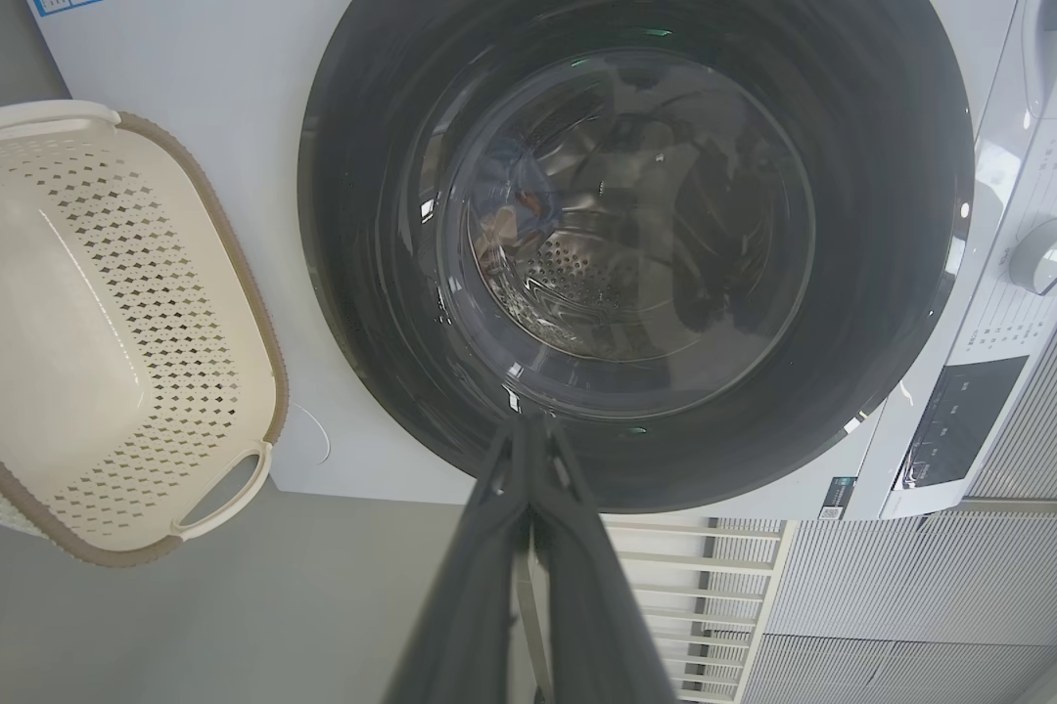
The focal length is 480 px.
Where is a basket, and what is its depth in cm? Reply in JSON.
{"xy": [101, 379], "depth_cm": 42.1}
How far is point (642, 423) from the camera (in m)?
0.43
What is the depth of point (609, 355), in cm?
43.8
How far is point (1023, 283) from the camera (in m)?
0.33
